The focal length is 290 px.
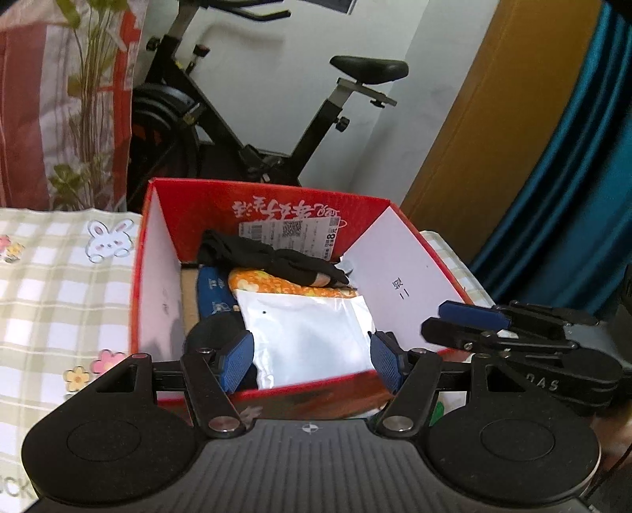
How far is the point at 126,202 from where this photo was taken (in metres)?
0.993

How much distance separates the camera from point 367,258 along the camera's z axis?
0.399 m

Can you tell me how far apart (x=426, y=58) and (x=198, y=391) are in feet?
3.809

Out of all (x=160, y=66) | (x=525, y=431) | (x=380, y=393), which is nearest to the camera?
(x=525, y=431)

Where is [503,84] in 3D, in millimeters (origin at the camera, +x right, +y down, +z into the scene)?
(462, -445, 501)

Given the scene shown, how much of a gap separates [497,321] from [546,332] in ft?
0.150

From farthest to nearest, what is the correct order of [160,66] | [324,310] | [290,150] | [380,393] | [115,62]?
[290,150] > [160,66] > [115,62] > [324,310] > [380,393]

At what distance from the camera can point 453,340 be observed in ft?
0.589

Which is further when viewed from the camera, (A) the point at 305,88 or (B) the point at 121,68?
(A) the point at 305,88

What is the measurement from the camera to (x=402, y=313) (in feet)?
1.103

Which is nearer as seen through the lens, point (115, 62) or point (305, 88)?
point (115, 62)

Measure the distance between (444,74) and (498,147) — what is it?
11.51 inches

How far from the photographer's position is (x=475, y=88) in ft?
1.728

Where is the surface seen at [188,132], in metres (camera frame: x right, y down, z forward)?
(-0.420, -0.457, 0.859)

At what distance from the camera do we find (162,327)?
0.679ft

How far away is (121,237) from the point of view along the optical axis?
0.360 metres

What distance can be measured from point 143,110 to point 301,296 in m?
0.921

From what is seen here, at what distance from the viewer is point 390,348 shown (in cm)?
11.1

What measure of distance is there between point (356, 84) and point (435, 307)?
2.630ft

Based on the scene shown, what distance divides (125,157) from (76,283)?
69.9 cm

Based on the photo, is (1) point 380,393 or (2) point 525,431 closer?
(2) point 525,431

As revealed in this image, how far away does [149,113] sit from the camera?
786mm

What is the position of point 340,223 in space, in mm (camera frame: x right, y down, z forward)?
(37, -59, 389)
